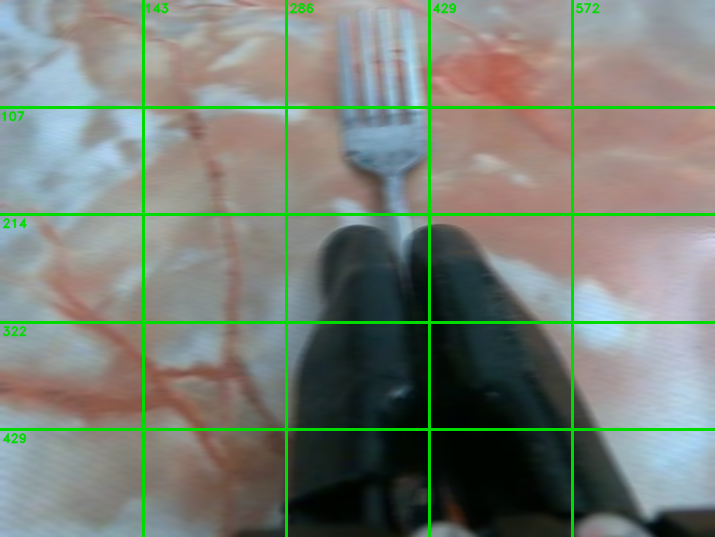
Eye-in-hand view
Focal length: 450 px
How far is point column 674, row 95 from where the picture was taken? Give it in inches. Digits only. 5.0
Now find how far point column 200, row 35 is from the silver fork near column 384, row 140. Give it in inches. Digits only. 3.5
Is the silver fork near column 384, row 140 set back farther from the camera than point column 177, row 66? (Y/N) N
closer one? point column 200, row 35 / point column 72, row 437 point column 72, row 437
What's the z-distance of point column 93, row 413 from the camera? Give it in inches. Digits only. 3.7
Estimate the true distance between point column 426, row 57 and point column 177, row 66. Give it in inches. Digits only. 3.3
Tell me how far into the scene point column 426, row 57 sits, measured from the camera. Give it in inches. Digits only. 5.7
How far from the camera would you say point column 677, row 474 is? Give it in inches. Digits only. 3.2
